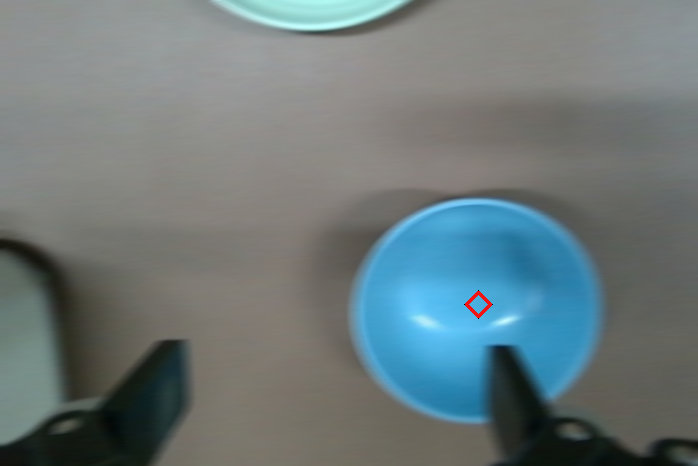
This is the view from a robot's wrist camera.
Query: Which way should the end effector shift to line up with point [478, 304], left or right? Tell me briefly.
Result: It's right for point [478, 304].
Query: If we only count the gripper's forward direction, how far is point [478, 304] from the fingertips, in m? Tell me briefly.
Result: 0.160 meters along the approach axis.
